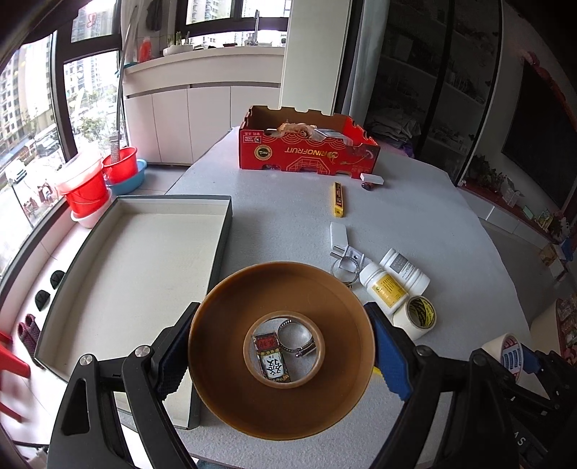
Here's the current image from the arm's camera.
Question: What depth would a depth sensor at the camera report for the grey tray at x=137, y=259 in cm?
Answer: about 25.0 cm

Question: Is there a brown tape roll in this image? Write 1 for yes and 0 for no.
Answer: 1

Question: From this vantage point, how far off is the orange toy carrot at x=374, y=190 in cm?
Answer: not in view

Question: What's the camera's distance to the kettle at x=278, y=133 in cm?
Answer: not in the image

